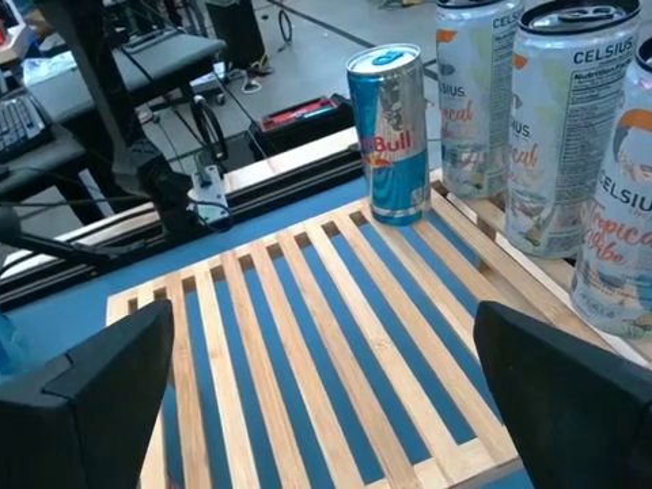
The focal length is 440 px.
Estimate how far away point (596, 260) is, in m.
0.23
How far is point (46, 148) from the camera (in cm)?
104.7
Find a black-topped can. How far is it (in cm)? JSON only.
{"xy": [651, 249], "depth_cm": 20.6}
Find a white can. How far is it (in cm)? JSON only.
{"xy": [575, 46], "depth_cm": 21.5}
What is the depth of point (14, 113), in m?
1.21
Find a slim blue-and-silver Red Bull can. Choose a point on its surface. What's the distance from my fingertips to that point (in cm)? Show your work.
Where the fingertips would meet: at (331, 321), depth ≈ 10.9 cm
Slim blue-and-silver Red Bull can: at (385, 69), depth ≈ 29.2 cm
Forward = object depth - fingertip depth = 29.2 - 10.9 = 18.3 cm
Right of the fingertips ≈ 5.4 cm
Down from the fingertips ≈ -13.7 cm
Straight-line distance = √(forward² + right² + down²) = √(18.3² + 5.4² + (-13.7)²) = 23.5 cm
